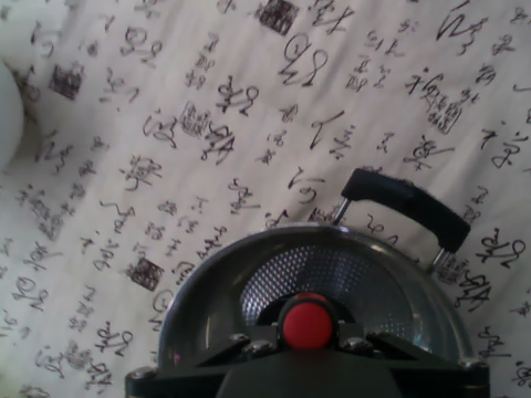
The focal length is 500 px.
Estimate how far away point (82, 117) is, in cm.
52.5
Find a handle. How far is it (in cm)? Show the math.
Location: (373, 187)
Edges: (349, 179), (466, 235)
Apparent span = sqrt((466 - 349)^2 + (235 - 179)^2) = 130 px
Physical span: about 10.2 cm
Depth = focal length * physical span / apparent span = 500 * 10.2 / 130 = 39.2 cm
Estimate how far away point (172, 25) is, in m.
0.50
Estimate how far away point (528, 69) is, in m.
0.47
